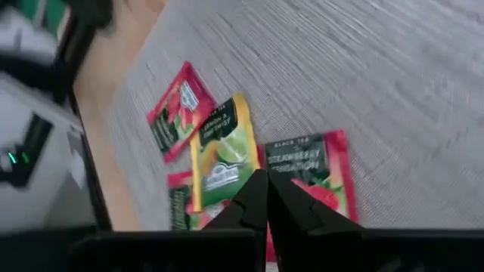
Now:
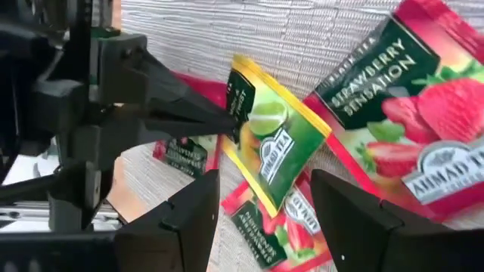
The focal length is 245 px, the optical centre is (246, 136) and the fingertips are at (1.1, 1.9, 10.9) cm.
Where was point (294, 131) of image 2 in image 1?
[243, 172]
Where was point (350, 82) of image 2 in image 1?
[283, 154]
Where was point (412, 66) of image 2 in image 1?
[315, 169]
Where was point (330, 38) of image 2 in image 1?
[291, 119]
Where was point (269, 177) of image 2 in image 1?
[209, 186]
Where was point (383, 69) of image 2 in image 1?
[303, 159]
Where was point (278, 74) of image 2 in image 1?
[253, 120]
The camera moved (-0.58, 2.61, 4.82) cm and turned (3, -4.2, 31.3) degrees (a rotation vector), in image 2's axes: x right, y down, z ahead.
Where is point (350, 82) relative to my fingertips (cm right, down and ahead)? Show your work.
In image 1: (283, 154)
Lens distortion: small
With the camera's turn undone = (283, 154) rotated by (-3, 4.2, -31.3) degrees = (308, 140)
Shift in y = 140 − 82 = 58 px
Pixels from centre = 140 − 136 = 4 px
Depth = (focal length × move down − pixels from centre × move ahead) ÷ shift = (245 × 2.61 − 4 × 4.82) ÷ 58 = (639.45 − 19.28) ÷ 58 = 620.17 ÷ 58 = 10.7 cm
Right of the camera = (x − centre x) × depth ÷ focal length = (350 − 246) × 10.7 ÷ 245 = 4.5 cm
Down from the camera = (y − centre y) × depth ÷ focal length = (82 − 136) × 10.7 ÷ 245 = -2.4 cm
From the fingertips = (right, down, depth) − fingertips = (4.5, -2.4, 10.7) − (1.1, 1.9, 10.9) = (3.4, -4.3, -0.2) cm
Between the fingers? no
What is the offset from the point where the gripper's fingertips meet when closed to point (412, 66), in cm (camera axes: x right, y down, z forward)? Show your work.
In image 1: (315, 169)
Lens distortion: small
With the camera's turn undone = (315, 169) rotated by (-3, 4.2, -31.3) degrees = (345, 136)
Shift in y = 136 − 66 = 70 px
Pixels from centre = 136 − 136 = 0 px
Depth = (focal length × move down − pixels from centre × move ahead) ÷ shift = (245 × 2.61 − 0 × 4.82) ÷ 70 = (639.45 − 0) ÷ 70 = 639.45 ÷ 70 = 9.1 cm
Right of the camera = (x − centre x) × depth ÷ focal length = (412 − 246) × 9.1 ÷ 245 = 6.2 cm
Down from the camera = (y − centre y) × depth ÷ focal length = (66 − 136) × 9.1 ÷ 245 = -2.6 cm
From the fingertips = (right, down, depth) − fingertips = (6.2, -2.6, 9.1) − (1.1, 1.9, 10.9) = (5.1, -4.5, -1.8) cm
Between the fingers? no
